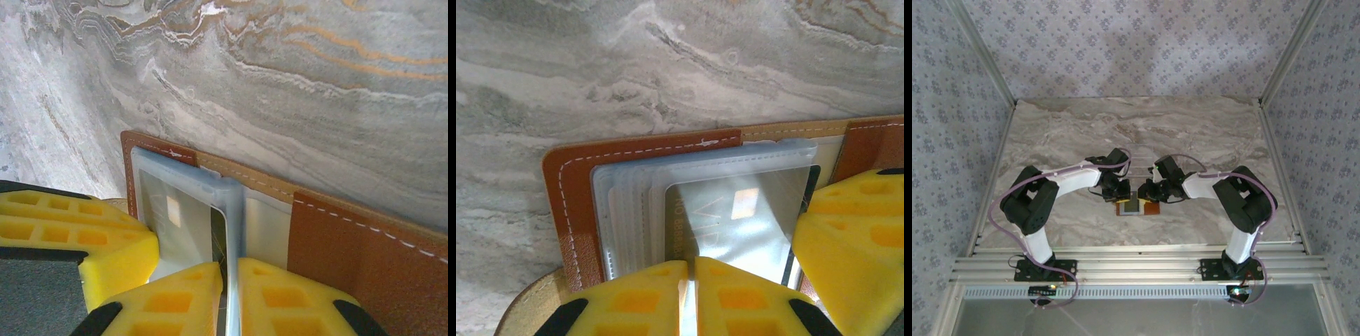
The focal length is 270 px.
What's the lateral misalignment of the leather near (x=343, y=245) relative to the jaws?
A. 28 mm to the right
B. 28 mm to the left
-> A
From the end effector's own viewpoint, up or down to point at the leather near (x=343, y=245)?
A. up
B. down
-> A
